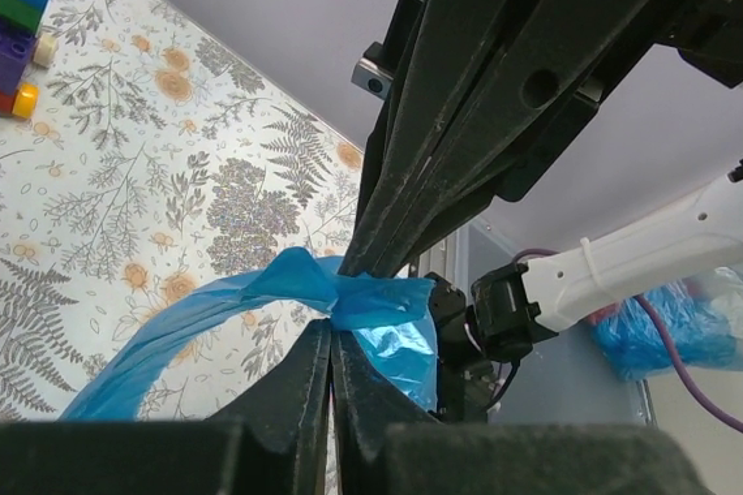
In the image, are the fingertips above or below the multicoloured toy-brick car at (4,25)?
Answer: below
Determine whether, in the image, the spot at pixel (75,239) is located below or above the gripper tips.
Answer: above
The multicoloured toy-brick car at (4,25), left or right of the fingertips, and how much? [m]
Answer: left by 0.235 meters
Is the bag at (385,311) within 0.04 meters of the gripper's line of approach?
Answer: yes
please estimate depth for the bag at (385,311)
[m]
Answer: 0.144 meters
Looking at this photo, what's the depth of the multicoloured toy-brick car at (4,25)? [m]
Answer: 0.358 meters
